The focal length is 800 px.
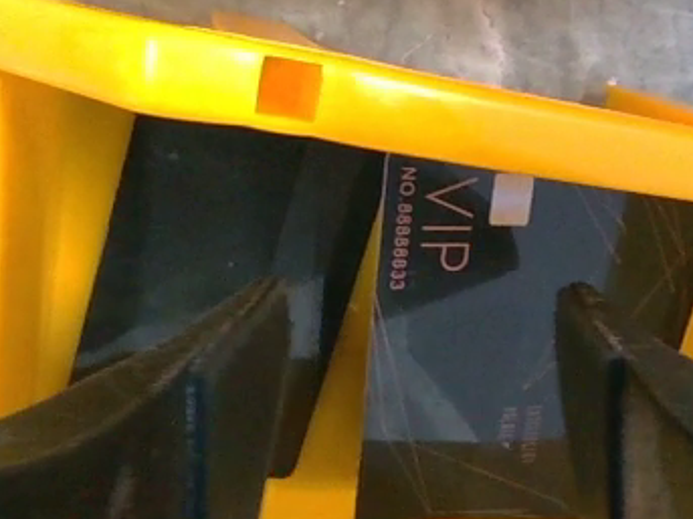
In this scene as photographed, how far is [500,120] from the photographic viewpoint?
97 millimetres

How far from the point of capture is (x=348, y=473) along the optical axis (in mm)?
196

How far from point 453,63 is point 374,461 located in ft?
0.289

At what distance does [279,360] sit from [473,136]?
6.0 cm

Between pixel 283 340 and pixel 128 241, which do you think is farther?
pixel 128 241

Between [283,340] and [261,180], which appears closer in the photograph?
[283,340]

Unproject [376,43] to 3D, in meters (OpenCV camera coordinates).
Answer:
(0.007, -0.047, 0.169)

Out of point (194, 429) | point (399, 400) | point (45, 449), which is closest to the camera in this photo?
point (45, 449)

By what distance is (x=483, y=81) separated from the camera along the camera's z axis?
0.176m

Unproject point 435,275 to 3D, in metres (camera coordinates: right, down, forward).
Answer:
(0.017, 0.003, 0.154)

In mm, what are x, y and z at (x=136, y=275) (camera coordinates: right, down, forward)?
(-44, 3, 175)

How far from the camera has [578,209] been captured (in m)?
0.153

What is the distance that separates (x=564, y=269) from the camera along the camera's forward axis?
0.157m

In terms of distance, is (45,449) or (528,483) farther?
(528,483)

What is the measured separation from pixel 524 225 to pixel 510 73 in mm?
44

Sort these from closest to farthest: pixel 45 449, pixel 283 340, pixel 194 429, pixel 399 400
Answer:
pixel 45 449
pixel 194 429
pixel 283 340
pixel 399 400

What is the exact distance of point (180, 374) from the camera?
0.098m

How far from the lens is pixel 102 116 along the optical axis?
15.2cm

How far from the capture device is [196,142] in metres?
0.167

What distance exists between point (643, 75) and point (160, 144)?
11.3 cm

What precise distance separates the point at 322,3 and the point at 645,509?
12.0 centimetres

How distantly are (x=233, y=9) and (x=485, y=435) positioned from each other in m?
0.103

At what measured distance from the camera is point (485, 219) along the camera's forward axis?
15.0 centimetres
